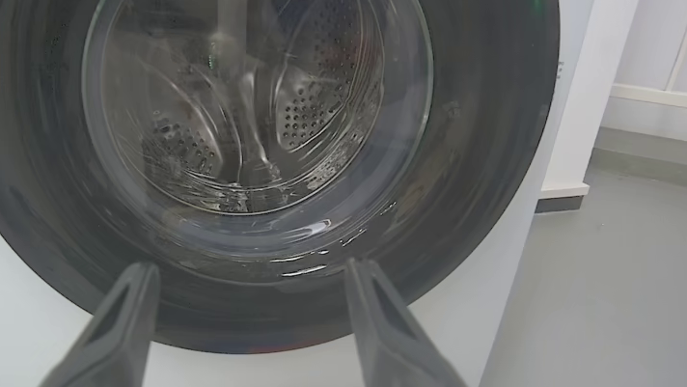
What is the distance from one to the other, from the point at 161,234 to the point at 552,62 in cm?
37.4

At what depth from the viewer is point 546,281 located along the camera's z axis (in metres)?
1.066

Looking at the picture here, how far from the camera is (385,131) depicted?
494 millimetres

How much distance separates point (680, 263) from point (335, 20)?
3.582 feet

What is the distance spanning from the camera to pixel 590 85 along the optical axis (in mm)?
1246

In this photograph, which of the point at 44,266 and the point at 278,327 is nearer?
the point at 44,266

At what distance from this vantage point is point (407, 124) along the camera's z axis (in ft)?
1.569

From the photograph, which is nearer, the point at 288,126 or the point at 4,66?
the point at 4,66

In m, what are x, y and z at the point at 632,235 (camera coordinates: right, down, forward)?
(0.716, 0.110, 1.272)

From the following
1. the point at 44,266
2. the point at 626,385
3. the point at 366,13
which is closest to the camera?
the point at 44,266

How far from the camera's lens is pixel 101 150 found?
407 mm

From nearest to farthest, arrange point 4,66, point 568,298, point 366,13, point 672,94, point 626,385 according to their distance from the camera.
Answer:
point 4,66, point 366,13, point 626,385, point 568,298, point 672,94

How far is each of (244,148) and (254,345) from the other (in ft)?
0.670

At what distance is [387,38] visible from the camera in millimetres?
453

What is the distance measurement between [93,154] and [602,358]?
0.876 metres

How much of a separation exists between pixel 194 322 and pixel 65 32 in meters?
0.281

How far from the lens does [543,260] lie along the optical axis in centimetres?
113.9

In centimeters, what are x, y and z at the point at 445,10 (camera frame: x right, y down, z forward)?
(8.0, -14.6, 41.0)

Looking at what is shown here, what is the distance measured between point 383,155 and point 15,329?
418mm

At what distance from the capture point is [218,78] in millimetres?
442

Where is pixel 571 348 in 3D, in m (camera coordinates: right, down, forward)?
(0.404, 0.279, 0.876)

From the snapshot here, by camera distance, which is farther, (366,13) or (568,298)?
(568,298)

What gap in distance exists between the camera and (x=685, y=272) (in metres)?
1.126
